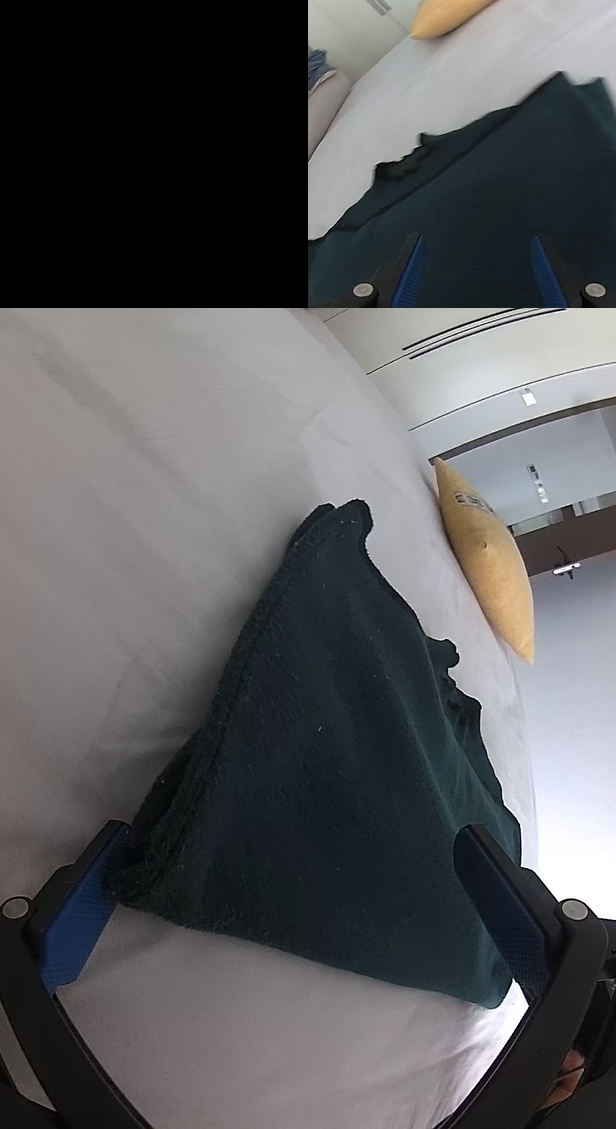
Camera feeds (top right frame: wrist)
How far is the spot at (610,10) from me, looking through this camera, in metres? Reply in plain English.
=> Measured from the camera, the spot at (610,10) is 0.289 metres away.
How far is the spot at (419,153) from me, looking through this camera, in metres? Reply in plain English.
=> The camera is separated from the spot at (419,153) by 0.353 metres.
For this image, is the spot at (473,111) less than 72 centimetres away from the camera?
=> yes
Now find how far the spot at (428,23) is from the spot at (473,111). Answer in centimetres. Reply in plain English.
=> The distance separating the spot at (473,111) and the spot at (428,23) is roughly 44.5 centimetres.
